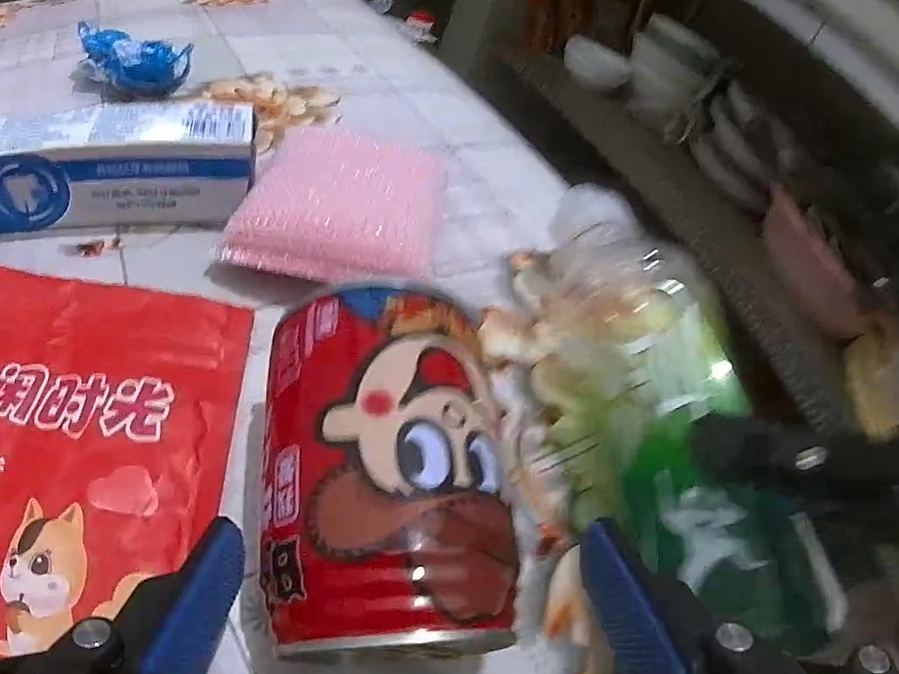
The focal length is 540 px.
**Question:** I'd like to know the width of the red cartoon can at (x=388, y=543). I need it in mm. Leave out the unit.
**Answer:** 55

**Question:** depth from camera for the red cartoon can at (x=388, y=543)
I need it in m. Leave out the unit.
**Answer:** 0.100

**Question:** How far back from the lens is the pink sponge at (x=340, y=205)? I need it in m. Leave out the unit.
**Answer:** 0.198

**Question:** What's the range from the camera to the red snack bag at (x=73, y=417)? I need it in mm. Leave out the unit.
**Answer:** 151

